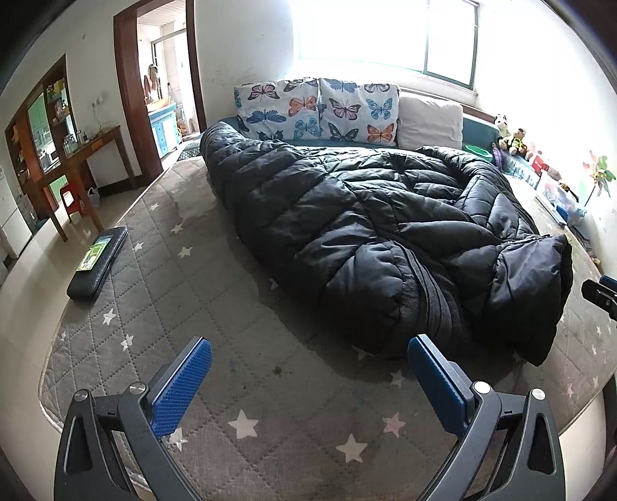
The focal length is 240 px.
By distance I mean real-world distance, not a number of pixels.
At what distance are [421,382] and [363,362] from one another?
12.9 centimetres

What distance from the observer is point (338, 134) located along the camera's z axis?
1.42 meters

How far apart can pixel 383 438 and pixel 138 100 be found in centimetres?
257.6

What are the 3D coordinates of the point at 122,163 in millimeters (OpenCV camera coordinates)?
(-1901, -1053, 1696)

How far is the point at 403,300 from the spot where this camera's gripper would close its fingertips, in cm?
8.1

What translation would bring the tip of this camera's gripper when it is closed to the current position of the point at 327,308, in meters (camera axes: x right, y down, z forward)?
(0.016, 0.000, 0.067)

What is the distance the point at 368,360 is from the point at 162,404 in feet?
0.63

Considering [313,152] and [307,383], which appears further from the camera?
[313,152]

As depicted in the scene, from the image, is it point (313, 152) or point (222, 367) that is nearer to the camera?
point (222, 367)

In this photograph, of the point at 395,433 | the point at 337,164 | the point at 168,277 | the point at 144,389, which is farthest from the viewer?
the point at 337,164

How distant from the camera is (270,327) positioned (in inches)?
9.54

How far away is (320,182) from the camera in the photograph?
249 millimetres

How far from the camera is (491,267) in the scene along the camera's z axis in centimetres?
18.1

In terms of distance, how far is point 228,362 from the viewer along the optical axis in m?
0.21

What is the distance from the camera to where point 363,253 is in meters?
0.19

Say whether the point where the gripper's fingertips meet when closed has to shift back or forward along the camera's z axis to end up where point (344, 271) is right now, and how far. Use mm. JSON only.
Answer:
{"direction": "forward", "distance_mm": 60}

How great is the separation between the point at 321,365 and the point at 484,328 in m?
0.17

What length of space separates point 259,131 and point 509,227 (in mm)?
1548

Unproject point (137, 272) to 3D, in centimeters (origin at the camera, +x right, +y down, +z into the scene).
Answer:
(-26.2, 0.9, 29.5)

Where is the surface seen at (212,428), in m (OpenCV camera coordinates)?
(-0.088, 0.147, 0.167)

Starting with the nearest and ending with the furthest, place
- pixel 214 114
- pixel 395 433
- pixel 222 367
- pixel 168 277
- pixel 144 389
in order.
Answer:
pixel 144 389, pixel 395 433, pixel 222 367, pixel 168 277, pixel 214 114

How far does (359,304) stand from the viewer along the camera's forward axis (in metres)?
0.18

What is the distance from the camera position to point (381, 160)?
0.41 metres

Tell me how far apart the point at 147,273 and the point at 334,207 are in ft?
0.91

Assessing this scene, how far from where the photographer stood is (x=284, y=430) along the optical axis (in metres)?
0.17

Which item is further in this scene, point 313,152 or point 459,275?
point 313,152

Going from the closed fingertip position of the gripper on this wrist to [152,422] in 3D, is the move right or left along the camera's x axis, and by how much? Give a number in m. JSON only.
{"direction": "left", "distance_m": 0.052}
